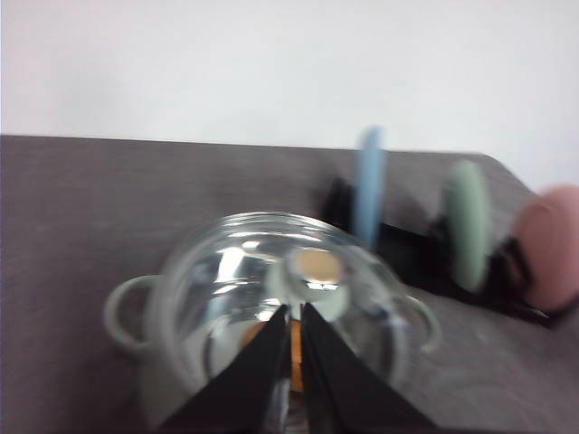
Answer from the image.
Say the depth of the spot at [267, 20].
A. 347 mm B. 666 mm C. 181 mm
B
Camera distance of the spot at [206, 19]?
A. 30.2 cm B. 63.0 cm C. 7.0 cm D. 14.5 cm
B
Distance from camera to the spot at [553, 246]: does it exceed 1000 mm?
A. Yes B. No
B
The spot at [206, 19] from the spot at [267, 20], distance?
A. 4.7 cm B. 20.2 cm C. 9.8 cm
C
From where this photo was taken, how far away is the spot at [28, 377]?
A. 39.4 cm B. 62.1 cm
A
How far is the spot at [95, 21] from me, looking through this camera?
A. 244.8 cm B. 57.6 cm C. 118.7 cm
B
